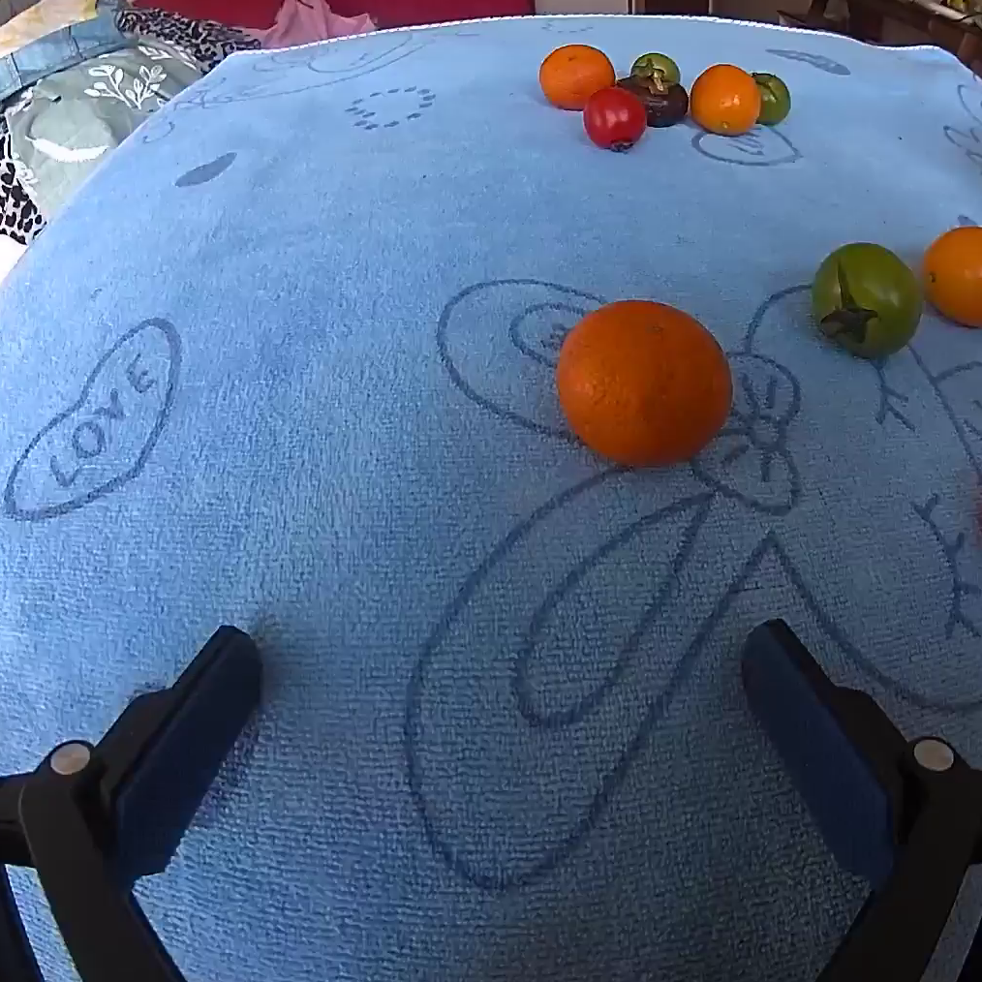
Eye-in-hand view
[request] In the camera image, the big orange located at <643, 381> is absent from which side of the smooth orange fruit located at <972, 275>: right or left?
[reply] right
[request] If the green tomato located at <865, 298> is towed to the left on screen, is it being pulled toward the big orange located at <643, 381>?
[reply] yes
